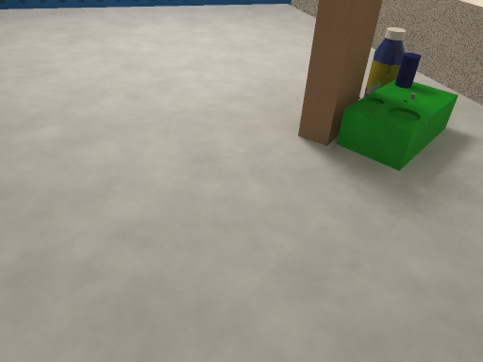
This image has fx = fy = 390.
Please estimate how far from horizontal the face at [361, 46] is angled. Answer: Approx. 90 degrees.
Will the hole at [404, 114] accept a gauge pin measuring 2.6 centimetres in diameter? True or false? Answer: True.
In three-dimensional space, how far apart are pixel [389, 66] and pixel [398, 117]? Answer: Approx. 15.5 centimetres.
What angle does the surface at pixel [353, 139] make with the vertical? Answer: Approx. 0 degrees.
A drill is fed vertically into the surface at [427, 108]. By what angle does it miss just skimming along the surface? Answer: Approx. 90 degrees.
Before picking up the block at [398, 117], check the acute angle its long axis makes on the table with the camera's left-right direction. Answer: Approx. 48 degrees.
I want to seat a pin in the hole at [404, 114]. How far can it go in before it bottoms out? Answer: Approx. 0.6 centimetres.
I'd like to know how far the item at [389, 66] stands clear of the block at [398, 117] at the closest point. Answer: Approx. 1.1 centimetres.
